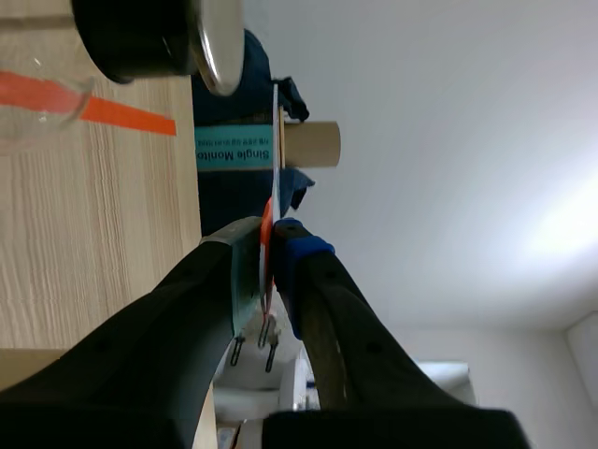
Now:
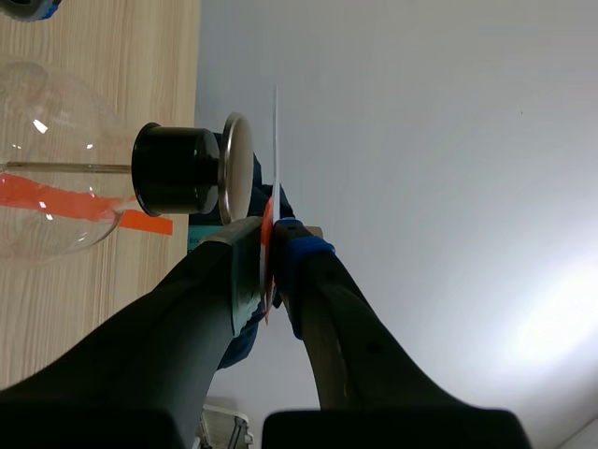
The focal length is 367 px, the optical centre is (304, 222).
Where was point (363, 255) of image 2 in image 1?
[382, 157]
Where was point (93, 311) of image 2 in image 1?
[99, 217]
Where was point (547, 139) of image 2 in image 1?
out of view
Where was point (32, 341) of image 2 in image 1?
[35, 248]
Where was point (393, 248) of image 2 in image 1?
[414, 148]
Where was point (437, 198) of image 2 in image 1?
[464, 91]
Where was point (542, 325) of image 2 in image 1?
[565, 223]
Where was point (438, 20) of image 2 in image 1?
out of view
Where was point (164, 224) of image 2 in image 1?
[166, 126]
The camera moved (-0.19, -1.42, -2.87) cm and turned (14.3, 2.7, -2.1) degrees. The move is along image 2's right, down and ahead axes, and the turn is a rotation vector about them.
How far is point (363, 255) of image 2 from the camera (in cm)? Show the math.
Same point in image 1: (382, 157)
Lens distortion: small
Corrected for the turn = (382, 157) rotated by (-14.3, -2.7, 2.1) degrees = (364, 252)
Shift in y = 252 - 255 = -3 px, too small to triangulate
Estimated depth: about 125.8 cm
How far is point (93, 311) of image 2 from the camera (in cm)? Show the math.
Same point in image 1: (99, 217)
Lens distortion: small
Corrected for the turn = (99, 217) rotated by (-14.3, -2.7, 2.1) degrees = (68, 303)
Shift in x = 68 - 93 = -25 px
Pixels from centre = 68 - 304 = -236 px
Depth = (focal length * move right - pixels from centre * move ahead) / shift = (367 * (-0.19) - (-236) * (-2.87)) / (-25) = (-69.73 - 677.32) / (-25) = -747.05 / (-25) = 29.9 cm
